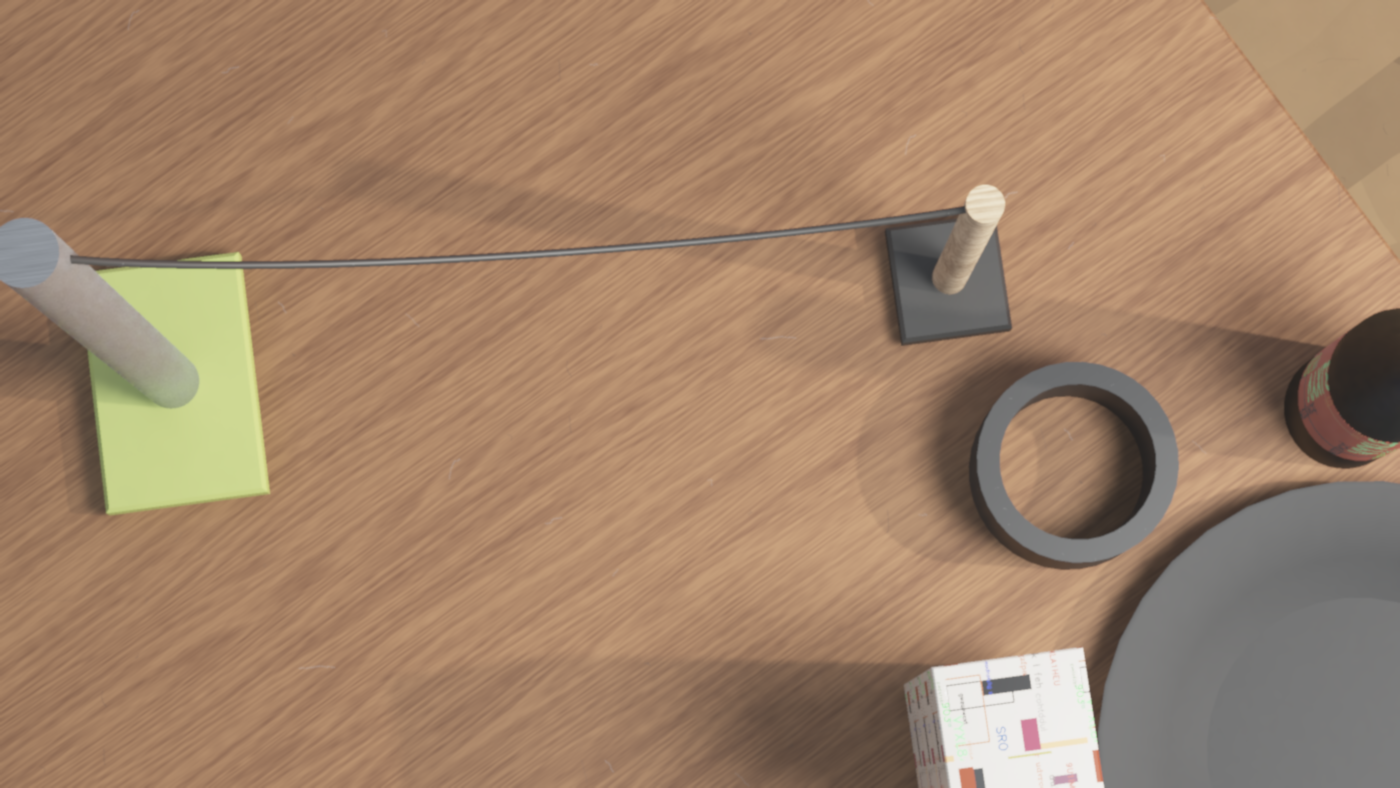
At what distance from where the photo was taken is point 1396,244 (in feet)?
8.624

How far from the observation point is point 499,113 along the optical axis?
5.549 ft

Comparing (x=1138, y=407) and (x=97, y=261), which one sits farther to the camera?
(x=1138, y=407)

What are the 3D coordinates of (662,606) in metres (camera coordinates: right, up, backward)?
(-0.019, -0.105, -1.660)

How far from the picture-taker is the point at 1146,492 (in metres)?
1.639

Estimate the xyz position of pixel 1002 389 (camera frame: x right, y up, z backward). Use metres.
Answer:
(0.151, 0.002, -1.675)

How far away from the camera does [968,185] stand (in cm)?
168.8

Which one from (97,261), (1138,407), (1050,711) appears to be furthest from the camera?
(1138,407)

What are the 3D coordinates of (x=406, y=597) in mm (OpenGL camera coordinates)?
(-146, -101, -1660)

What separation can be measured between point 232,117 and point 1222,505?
1.752 ft

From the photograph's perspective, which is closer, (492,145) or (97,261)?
(97,261)

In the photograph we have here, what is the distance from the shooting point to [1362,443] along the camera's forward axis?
157.6cm

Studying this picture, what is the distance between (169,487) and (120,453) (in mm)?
30

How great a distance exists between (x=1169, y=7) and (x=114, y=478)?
0.581 metres

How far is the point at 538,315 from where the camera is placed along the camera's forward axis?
1678mm

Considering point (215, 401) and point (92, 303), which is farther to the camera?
point (215, 401)

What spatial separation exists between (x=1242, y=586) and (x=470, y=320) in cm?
40.5

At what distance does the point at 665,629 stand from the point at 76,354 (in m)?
0.325

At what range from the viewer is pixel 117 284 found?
1.664 m

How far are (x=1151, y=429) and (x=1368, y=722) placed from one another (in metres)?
0.183

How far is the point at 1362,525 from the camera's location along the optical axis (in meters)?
1.649

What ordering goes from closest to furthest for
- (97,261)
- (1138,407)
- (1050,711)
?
(97,261), (1050,711), (1138,407)

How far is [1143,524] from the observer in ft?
5.310
